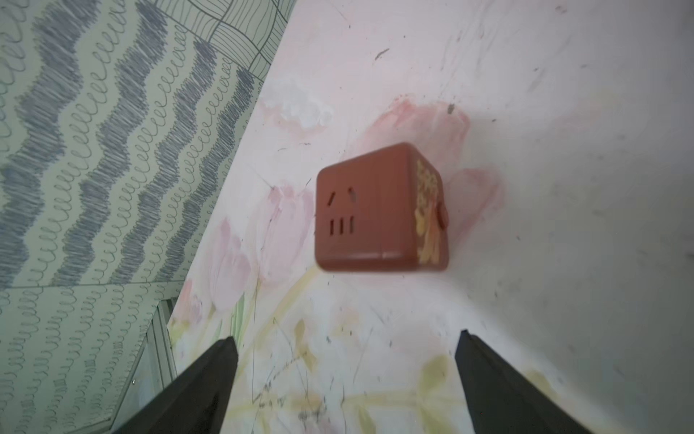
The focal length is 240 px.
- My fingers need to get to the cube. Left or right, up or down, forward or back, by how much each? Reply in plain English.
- My fingers reach the cube once I move 1.4 cm to the right, 3.8 cm up and 3.9 cm forward.
